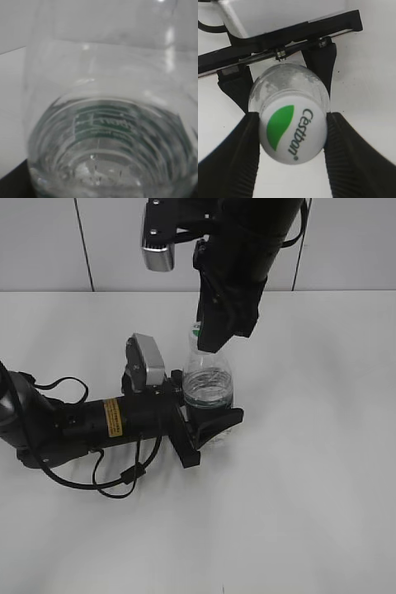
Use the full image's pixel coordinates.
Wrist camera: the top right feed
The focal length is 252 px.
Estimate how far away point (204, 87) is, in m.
0.281
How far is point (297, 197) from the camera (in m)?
0.300
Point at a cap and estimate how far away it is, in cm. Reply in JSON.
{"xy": [292, 132], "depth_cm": 11.3}
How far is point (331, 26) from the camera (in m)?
0.211
